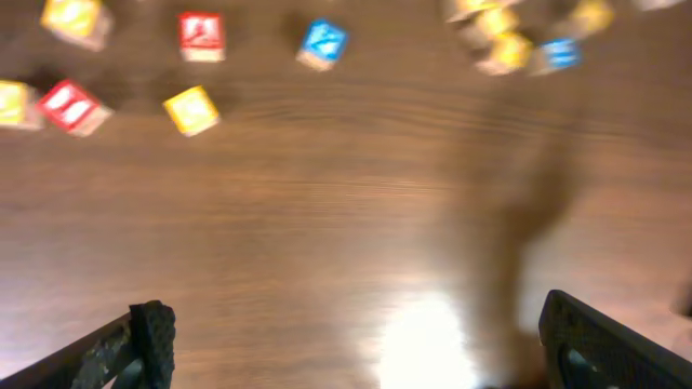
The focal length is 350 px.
Would lining up on the cube at (190, 108) mean heading right?
No
Seen from my wrist camera, is the cube at (190, 108) above or below my line, and how far, in cm? Just the number. Positive means up.
0.8
what's the forward distance to the cube at (190, 108) from the fingertips along the gripper's pointing direction
(Unit: cm) Just the number.
22.5
